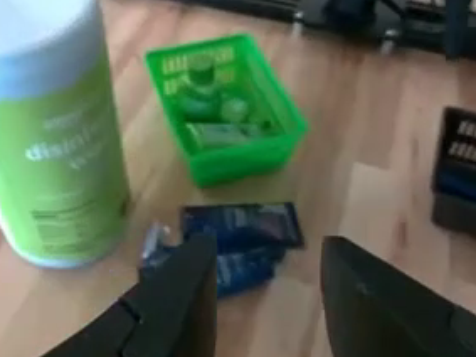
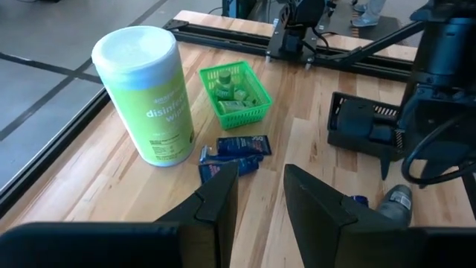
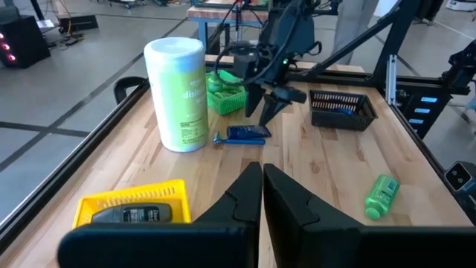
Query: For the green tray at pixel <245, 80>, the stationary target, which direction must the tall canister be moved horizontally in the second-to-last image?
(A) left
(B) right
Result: (B)
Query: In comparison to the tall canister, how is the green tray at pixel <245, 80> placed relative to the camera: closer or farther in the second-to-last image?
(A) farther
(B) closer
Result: (A)
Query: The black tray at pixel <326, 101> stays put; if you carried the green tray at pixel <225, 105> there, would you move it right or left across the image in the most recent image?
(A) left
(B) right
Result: (B)
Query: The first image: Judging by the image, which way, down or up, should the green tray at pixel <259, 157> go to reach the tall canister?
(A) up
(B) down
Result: (A)
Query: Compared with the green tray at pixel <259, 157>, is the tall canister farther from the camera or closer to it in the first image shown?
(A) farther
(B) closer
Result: (B)
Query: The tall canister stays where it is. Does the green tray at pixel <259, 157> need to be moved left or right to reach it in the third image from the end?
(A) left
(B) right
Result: (A)
